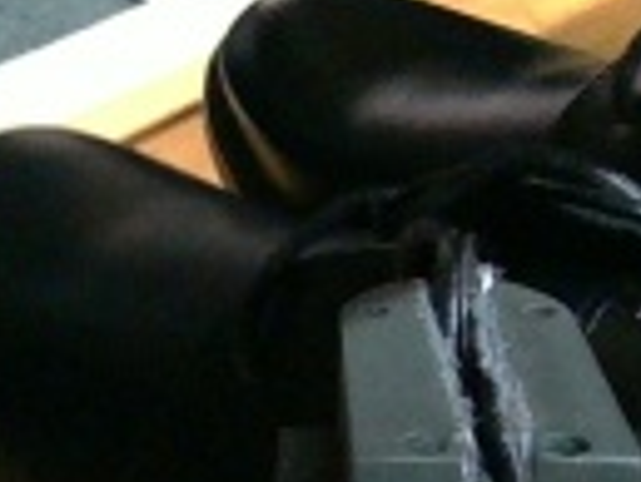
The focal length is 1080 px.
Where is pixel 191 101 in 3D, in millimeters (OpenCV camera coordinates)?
(-39, -42, 335)

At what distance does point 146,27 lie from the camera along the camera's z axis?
0.387 m

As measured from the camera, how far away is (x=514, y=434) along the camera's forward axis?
8.1 centimetres

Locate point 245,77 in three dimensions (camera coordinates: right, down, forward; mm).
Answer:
(-18, -39, 263)

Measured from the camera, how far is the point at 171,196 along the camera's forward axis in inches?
8.09

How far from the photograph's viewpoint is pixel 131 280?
0.180 meters

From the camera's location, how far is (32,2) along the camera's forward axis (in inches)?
72.75

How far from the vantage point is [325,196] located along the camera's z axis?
23.3 cm

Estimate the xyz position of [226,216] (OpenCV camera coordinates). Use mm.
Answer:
(-17, -4, 194)

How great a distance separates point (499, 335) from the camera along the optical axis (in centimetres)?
9.4

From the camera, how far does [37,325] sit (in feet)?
0.602

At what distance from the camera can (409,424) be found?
3.15 inches
